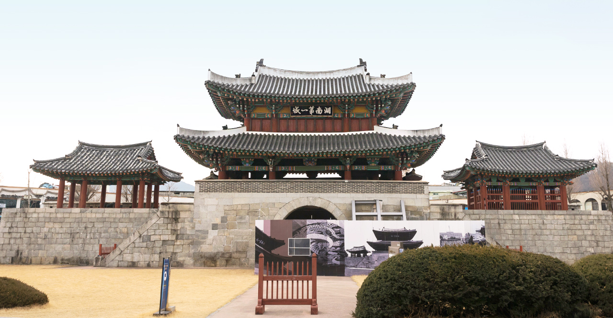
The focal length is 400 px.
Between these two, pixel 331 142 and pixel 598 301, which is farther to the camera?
pixel 331 142

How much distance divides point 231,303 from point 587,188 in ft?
249

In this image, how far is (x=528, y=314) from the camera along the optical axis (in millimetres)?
8039

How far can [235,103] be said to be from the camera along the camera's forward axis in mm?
23047

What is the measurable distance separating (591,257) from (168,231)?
1730 centimetres

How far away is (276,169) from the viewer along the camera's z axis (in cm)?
2205

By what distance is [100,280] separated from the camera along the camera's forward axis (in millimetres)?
14789

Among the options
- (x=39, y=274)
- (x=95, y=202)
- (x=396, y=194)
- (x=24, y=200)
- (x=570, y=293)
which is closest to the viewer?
(x=570, y=293)

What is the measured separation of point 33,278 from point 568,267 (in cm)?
1807

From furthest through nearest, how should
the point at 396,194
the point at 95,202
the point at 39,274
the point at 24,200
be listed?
the point at 24,200 → the point at 95,202 → the point at 396,194 → the point at 39,274

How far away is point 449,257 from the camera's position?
8.31m

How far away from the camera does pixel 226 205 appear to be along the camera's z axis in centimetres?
2038

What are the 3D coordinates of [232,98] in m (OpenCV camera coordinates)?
(-4.30, -3.51, 22.86)

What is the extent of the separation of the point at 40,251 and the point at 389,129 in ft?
67.5

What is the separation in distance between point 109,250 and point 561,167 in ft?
84.4

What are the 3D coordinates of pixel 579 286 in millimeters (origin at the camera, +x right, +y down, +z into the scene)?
(5701, 2663, 8281)

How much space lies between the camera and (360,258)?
16719 mm

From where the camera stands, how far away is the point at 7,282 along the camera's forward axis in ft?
31.3

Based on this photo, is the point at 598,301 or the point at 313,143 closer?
the point at 598,301

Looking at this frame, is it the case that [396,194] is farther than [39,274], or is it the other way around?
[396,194]

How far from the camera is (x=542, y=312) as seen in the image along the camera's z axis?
8047mm

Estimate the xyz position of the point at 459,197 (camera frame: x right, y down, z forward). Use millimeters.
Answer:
(20940, 5309, 54219)

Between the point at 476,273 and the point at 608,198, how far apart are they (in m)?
30.6
